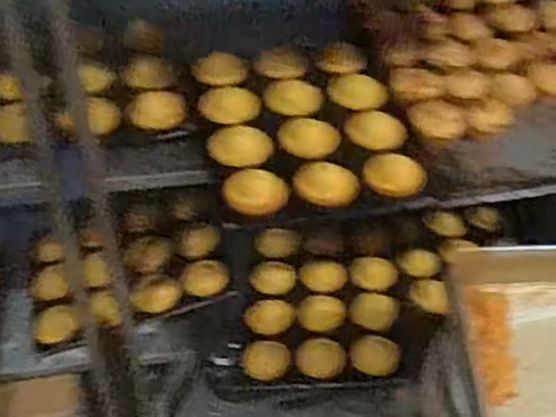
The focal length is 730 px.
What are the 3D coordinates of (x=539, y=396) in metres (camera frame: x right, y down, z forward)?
(0.287, 0.206, 0.797)

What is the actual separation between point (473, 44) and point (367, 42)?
0.491 ft

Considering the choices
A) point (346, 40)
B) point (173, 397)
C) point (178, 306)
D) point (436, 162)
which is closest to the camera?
point (436, 162)

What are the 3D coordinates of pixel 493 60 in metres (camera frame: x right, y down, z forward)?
(0.297, -0.205, 1.003)

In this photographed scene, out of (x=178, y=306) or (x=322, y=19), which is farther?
(x=178, y=306)

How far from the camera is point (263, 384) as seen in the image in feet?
3.719

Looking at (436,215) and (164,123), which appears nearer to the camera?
(164,123)

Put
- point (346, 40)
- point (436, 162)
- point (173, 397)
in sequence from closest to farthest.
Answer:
point (436, 162) → point (346, 40) → point (173, 397)

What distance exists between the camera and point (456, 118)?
36.45 inches

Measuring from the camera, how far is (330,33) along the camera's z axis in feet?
3.431

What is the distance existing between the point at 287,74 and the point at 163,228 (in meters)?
0.402

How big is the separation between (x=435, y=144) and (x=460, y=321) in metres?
0.245

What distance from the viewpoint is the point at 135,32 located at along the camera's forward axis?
994 mm

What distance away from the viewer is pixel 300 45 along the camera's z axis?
3.366 ft

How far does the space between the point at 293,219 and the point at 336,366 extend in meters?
0.311

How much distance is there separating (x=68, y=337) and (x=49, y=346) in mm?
32

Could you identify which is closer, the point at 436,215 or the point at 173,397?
the point at 436,215

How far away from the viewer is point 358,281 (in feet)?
4.054

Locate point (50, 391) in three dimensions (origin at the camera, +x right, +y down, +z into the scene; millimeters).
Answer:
(-385, 310, 1260)

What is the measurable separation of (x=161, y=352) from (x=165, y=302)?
0.094m

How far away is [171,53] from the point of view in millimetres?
987

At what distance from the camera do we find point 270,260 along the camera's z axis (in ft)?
4.172

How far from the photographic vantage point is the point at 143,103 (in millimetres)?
938
